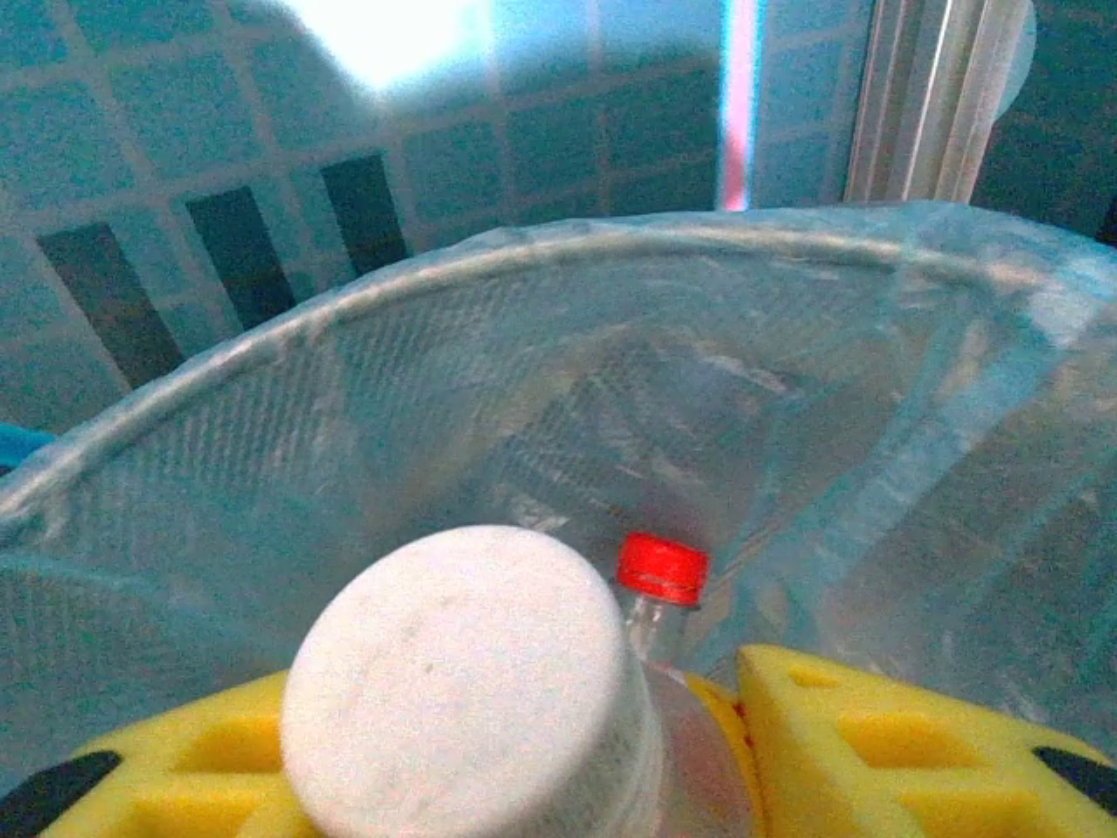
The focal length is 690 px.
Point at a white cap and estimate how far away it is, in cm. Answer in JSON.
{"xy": [458, 685], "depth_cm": 5.4}
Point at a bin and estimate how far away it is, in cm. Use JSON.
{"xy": [524, 290], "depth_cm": 18.7}
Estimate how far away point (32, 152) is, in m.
0.190
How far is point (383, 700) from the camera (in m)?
0.055
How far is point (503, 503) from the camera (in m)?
0.208
